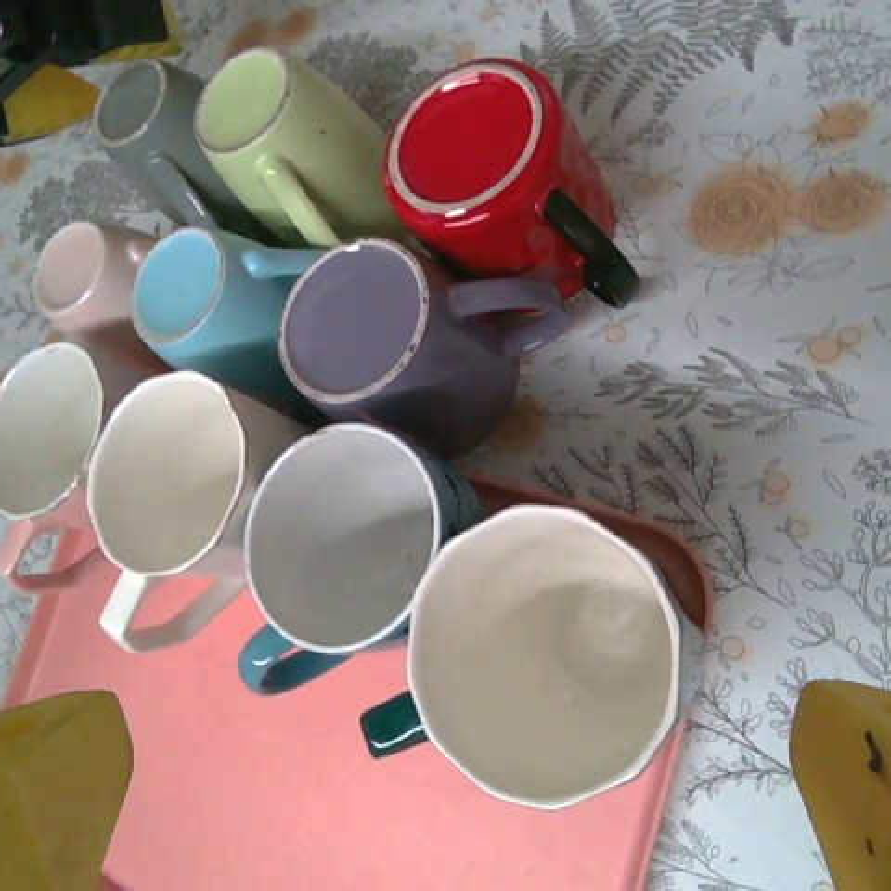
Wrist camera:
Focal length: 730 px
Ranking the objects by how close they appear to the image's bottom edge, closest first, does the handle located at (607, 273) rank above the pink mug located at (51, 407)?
No.
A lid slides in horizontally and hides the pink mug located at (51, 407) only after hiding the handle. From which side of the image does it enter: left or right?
Right.
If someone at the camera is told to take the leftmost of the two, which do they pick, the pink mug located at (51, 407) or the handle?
The pink mug.
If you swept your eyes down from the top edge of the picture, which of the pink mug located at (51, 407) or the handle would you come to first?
The handle.
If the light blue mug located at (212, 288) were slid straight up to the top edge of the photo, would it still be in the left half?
Yes.
